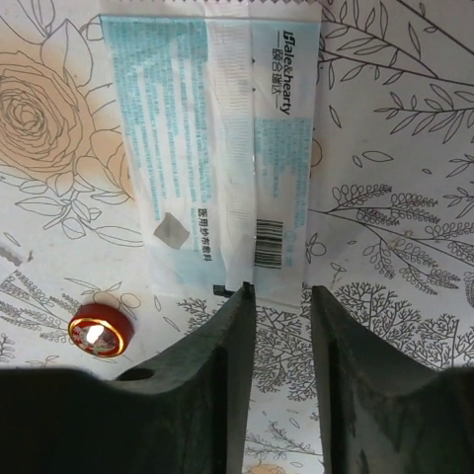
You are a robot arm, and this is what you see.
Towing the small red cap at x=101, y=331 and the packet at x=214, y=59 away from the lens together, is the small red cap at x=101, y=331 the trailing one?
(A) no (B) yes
A
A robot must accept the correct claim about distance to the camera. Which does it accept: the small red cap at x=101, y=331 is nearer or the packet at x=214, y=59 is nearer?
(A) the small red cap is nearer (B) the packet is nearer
B
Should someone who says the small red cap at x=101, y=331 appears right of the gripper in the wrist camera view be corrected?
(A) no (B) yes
B
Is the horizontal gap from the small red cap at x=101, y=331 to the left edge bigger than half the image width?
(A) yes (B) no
B
